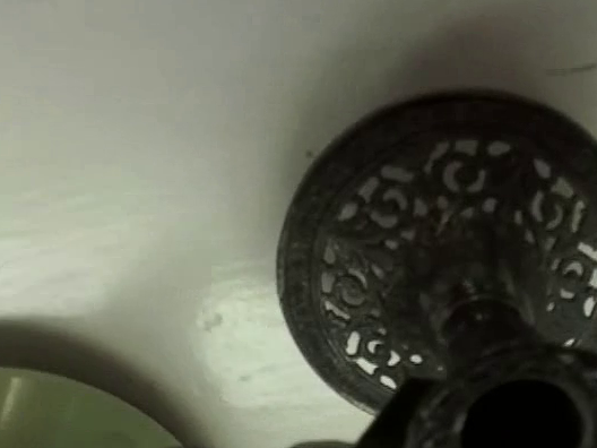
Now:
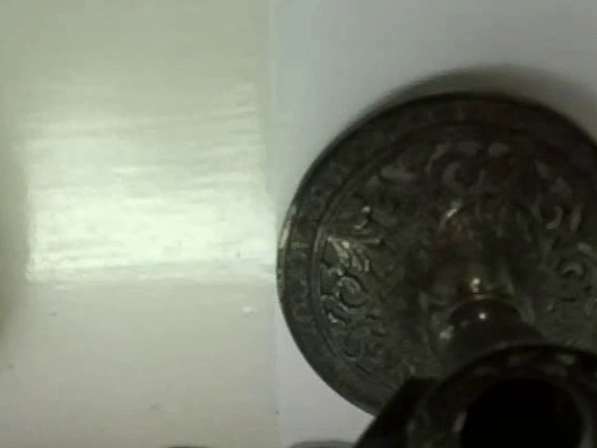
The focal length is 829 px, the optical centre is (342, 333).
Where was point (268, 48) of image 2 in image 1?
hidden
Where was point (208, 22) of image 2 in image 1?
hidden
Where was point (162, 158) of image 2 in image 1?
hidden
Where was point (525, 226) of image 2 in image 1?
moved
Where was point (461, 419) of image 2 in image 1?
on the gripper
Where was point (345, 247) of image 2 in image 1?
moved
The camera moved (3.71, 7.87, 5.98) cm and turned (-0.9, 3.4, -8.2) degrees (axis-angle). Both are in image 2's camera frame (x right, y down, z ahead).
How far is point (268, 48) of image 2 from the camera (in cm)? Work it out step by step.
Match in image 1: hidden, so can't triangulate
Estimated depth ~ 20.4 cm
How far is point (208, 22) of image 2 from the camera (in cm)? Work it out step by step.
Match in image 1: hidden, so can't triangulate
Estimated depth ~ 20.2 cm
